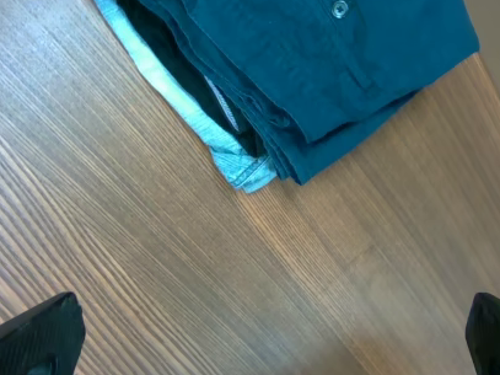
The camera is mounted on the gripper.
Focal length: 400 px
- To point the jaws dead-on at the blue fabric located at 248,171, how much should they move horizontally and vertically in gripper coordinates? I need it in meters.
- You'd move 0.027 m left and 0.092 m down.
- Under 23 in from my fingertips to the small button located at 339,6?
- yes
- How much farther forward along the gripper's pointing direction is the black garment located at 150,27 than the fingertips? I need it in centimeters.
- Still 28.9 cm.
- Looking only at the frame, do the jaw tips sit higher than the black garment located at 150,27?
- No.
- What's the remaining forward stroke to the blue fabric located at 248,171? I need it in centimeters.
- Around 26.5 cm forward.
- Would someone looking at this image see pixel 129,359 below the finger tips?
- Yes.
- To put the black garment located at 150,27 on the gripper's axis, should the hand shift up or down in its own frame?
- The gripper should go up.
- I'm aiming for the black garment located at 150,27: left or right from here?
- Going by the photo, left.
